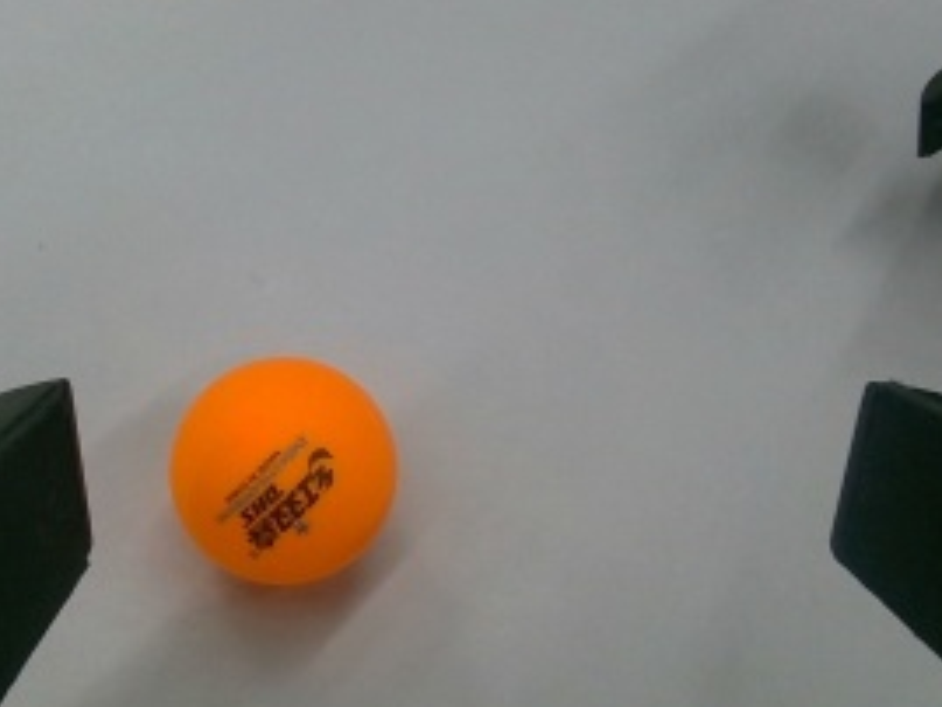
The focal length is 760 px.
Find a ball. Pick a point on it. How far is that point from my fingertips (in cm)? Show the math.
Where the fingertips would meet: pixel (447, 439), depth ≈ 11.2 cm
Ball: pixel (281, 474), depth ≈ 11.7 cm
Forward = object depth − fingertip depth = 11.7 − 11.2 = 0.5 cm
Right of the fingertips ≈ -2.5 cm
Down from the fingertips ≈ 0.6 cm
Total distance = √(forward² + right² + down²) = √(0.5² + (-2.5)² + 0.6²) = 2.6 cm
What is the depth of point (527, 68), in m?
0.254
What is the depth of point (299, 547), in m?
0.120
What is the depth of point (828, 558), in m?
0.174
